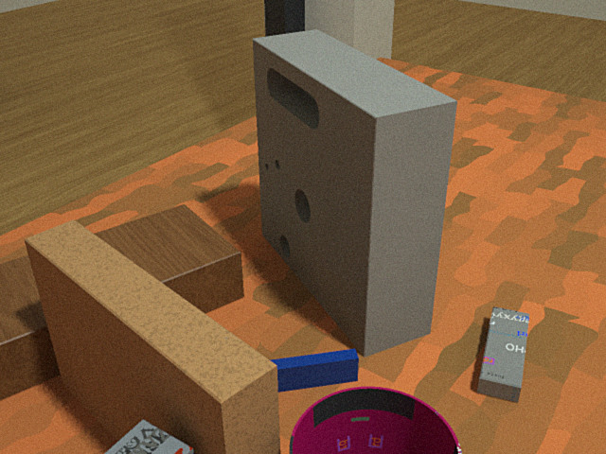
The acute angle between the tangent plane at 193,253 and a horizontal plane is 0°.
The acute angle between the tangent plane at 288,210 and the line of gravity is 0°.
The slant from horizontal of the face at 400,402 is 88°.
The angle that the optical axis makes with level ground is 31°.
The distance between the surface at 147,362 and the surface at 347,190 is 155 millimetres.
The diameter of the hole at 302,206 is 24 millimetres.
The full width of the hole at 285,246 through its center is 18 millimetres.
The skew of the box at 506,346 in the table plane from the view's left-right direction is 70°.
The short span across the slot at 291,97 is 21 millimetres.
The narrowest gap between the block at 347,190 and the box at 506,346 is 36 millimetres.
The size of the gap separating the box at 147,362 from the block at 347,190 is 116 millimetres.
